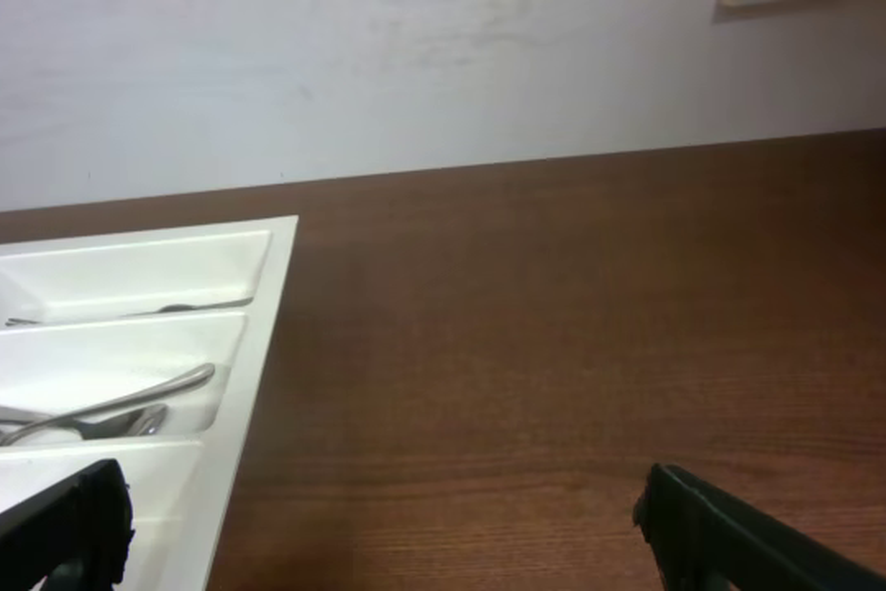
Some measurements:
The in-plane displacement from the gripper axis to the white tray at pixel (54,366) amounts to 224 millimetres left and 122 millimetres down.
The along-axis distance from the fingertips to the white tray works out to 231 millimetres.
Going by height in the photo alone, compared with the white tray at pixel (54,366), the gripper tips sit lower.
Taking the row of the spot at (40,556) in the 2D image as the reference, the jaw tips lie above it.
